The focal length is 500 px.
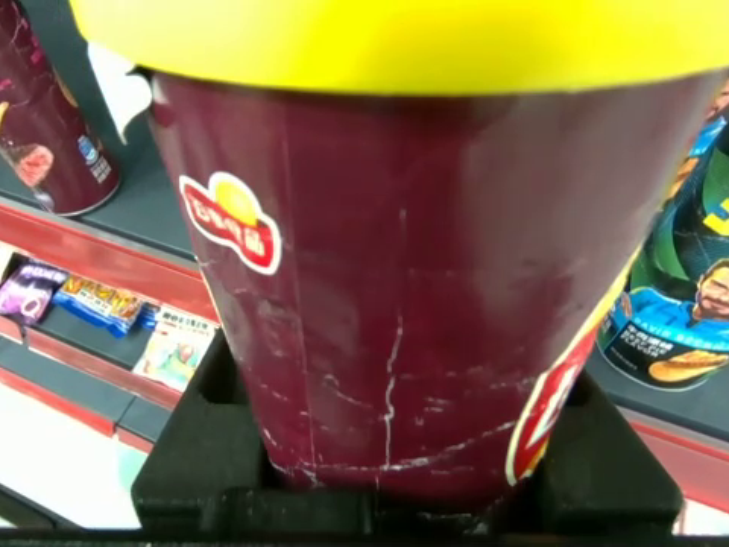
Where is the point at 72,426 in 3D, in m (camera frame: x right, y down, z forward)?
(-0.714, 0.373, 1.169)

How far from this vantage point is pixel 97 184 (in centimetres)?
35.1

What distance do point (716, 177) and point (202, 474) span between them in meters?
0.203

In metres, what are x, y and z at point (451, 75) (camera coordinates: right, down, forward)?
(0.007, -0.015, 0.038)

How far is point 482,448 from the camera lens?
0.223ft

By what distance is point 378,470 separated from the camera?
0.069 metres

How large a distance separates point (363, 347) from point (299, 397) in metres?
0.014

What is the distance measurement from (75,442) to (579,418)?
4.415 feet

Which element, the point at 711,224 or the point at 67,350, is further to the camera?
the point at 67,350

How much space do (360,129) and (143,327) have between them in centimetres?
81.4

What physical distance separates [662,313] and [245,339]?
0.230 m

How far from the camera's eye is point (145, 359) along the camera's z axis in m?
0.740

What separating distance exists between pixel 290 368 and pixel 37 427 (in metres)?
1.415

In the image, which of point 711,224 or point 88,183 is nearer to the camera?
point 711,224

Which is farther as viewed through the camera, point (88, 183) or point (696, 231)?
point (88, 183)

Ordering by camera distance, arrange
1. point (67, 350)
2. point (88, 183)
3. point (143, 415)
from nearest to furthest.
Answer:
point (88, 183) < point (67, 350) < point (143, 415)

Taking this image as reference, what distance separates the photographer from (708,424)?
26.6cm

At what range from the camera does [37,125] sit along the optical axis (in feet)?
0.955

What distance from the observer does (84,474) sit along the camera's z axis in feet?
3.653

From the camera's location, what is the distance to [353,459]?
0.069 m

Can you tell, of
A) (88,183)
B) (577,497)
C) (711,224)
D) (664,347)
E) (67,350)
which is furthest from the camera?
(67,350)

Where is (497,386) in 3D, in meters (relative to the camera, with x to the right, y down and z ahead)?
(0.016, 0.014, 0.060)

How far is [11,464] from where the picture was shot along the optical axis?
113.3 cm
